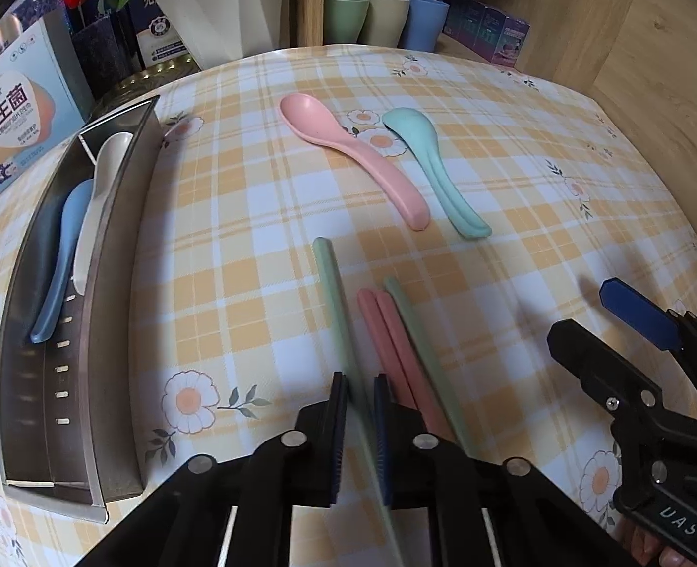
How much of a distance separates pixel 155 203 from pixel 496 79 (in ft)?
1.43

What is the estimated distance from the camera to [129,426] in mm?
108

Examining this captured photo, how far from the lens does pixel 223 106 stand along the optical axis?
237 mm

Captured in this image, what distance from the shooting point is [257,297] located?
0.15 metres

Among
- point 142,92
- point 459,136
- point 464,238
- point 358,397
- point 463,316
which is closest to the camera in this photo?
point 358,397

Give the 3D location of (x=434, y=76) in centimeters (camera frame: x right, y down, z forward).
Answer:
(9.9, -25.0, 29.3)

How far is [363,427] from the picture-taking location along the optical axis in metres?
0.12

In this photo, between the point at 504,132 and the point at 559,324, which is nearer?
the point at 559,324

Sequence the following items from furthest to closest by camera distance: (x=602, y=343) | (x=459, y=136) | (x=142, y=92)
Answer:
(x=142, y=92)
(x=459, y=136)
(x=602, y=343)

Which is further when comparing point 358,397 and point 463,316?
point 463,316

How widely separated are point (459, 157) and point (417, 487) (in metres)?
0.22

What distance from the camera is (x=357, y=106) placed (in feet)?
0.78

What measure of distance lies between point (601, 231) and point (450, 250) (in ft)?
0.51

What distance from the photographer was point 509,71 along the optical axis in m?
0.35

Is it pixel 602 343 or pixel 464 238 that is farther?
pixel 464 238

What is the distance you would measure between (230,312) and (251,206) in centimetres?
6.9

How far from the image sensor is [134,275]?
15.0 cm

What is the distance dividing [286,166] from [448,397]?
0.561 ft

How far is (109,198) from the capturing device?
0.13 m

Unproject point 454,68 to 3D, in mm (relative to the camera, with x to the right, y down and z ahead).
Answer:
(136, -289, 315)

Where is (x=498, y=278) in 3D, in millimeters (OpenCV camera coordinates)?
(86, -4, 160)

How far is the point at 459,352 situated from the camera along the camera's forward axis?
13.9 centimetres

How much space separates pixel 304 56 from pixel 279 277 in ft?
0.94
